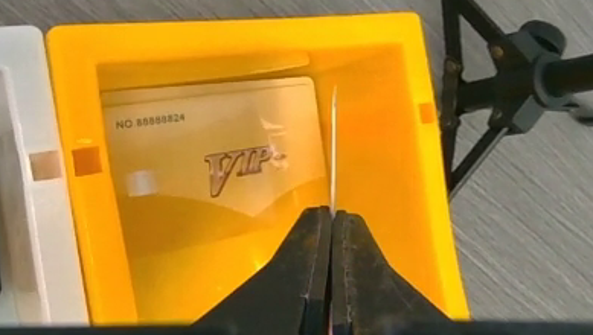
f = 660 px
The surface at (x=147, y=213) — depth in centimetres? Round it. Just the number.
24
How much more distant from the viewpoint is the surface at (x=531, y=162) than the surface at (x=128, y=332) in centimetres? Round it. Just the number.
32
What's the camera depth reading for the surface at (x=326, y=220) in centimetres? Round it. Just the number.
14
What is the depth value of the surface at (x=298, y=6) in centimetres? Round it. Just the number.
29
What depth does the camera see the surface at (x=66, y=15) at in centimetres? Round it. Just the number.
25
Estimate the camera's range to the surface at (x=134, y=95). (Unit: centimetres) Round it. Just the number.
24
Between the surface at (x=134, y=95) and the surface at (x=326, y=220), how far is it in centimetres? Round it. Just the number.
12
